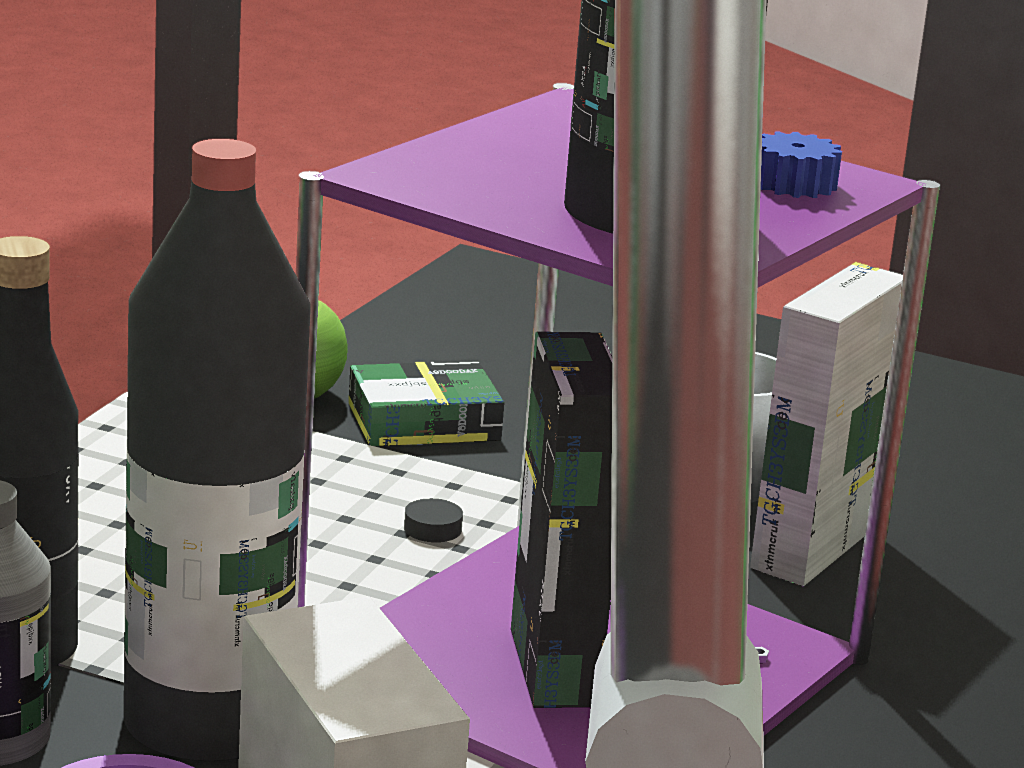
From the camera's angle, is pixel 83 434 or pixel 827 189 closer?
pixel 827 189

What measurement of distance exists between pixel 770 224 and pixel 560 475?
0.167 metres

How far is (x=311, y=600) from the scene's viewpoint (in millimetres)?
1408

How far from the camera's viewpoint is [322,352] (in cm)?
162.7

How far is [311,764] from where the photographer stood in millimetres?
1122

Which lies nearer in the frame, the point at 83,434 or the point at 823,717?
the point at 823,717

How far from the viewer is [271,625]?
3.876ft

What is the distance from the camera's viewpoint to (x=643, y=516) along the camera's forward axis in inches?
36.51

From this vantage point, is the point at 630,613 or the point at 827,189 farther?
the point at 827,189

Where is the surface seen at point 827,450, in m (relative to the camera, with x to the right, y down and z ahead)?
(0.185, 0.039, 1.441)

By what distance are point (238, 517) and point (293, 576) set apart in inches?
2.35

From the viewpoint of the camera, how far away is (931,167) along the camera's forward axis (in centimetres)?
348.5

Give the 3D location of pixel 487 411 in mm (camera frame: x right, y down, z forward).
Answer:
(-16, 18, 1618)

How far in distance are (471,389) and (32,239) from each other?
44.0 centimetres

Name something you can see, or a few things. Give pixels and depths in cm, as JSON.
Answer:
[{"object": "gear", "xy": [799, 164], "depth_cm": 123.5}, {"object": "cap", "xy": [433, 520], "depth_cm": 148.5}]

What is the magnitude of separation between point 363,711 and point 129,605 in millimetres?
179

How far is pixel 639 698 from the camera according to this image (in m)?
0.944

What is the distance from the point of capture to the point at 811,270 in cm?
401.1
